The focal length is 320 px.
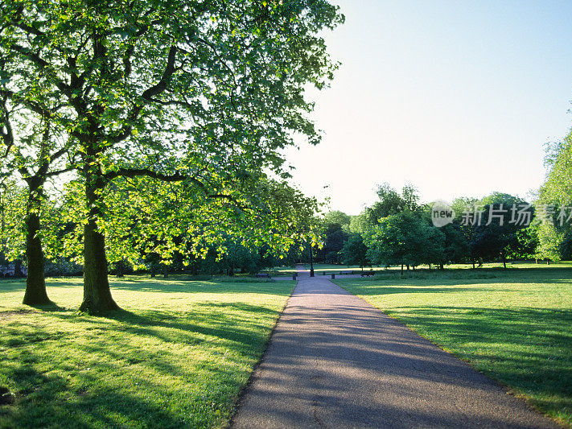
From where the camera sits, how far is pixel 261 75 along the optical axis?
30.3ft

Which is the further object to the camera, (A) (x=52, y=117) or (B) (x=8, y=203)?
(B) (x=8, y=203)

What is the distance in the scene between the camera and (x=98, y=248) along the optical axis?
44.2 ft

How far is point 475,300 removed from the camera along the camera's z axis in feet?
51.4

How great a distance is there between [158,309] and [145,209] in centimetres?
519

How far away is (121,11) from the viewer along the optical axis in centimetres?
847

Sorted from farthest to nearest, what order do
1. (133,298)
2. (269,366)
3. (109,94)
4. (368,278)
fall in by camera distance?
(368,278)
(133,298)
(109,94)
(269,366)

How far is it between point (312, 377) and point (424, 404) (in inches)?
77.2

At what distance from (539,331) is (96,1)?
590 inches

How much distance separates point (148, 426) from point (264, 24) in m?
10.7

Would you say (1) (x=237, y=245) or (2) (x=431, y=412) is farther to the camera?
(1) (x=237, y=245)

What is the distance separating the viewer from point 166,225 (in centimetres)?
1314

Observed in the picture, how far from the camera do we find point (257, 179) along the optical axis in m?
9.70

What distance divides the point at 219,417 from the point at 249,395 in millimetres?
780

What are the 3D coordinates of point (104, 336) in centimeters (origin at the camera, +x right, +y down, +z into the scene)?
(-548, 369, 967)

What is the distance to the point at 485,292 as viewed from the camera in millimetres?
19170

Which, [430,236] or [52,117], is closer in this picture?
[52,117]

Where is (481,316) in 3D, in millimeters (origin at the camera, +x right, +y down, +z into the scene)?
(7018, 3671, 11360)

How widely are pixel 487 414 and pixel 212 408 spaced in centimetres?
386

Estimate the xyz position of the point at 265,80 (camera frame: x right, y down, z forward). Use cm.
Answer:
(-55, -370, 877)

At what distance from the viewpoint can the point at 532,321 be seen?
9614mm

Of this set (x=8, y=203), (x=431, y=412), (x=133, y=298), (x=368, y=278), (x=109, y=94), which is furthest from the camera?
(x=368, y=278)

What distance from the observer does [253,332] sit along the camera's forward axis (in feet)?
32.0
